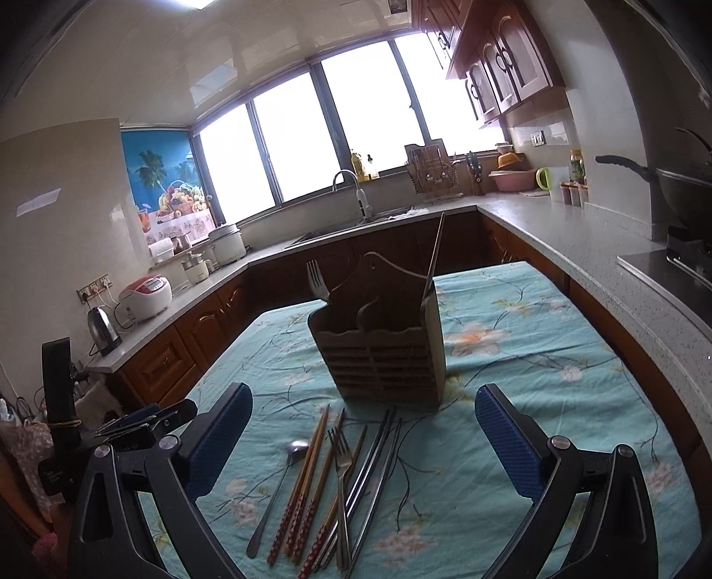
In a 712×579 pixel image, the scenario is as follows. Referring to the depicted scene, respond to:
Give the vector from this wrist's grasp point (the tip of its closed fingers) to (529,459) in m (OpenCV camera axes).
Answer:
(0.050, 0.010, -0.067)

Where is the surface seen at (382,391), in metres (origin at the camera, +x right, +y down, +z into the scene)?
(0.026, 0.104, 0.318)

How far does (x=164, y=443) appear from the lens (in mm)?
61

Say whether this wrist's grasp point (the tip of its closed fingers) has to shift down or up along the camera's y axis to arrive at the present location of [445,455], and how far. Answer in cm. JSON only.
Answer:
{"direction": "down", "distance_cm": 11.1}

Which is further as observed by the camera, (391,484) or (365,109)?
(365,109)

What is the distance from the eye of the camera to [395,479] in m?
0.223

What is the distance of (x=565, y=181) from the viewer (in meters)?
0.796

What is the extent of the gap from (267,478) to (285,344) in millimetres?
314

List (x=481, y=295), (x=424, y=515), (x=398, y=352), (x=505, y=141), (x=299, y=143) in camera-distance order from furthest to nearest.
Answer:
(x=299, y=143), (x=505, y=141), (x=481, y=295), (x=398, y=352), (x=424, y=515)

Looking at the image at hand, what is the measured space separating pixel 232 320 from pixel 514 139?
6.997 feet

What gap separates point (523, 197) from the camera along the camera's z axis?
3.569 feet

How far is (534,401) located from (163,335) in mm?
1232

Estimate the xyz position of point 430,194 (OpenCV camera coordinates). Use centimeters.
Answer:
(42.0, -66.3, 152.3)

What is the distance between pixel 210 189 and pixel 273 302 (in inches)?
53.09

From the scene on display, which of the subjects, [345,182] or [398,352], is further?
[345,182]

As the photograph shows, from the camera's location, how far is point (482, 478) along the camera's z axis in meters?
0.193

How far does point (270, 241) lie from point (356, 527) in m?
2.121

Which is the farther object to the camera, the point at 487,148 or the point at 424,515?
the point at 487,148

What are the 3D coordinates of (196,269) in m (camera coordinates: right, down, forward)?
(-1.045, -0.227, 1.505)

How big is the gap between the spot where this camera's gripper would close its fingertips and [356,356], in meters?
0.178

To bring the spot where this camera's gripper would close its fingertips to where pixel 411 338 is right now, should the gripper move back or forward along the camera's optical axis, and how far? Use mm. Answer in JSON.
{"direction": "forward", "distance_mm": 137}

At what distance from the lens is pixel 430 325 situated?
0.884 ft

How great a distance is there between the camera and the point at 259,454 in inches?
11.55

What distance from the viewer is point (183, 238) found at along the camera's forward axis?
1.676 meters

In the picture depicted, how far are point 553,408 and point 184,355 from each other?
1280mm

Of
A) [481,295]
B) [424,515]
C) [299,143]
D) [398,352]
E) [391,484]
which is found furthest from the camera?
[299,143]

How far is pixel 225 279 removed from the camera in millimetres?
1366
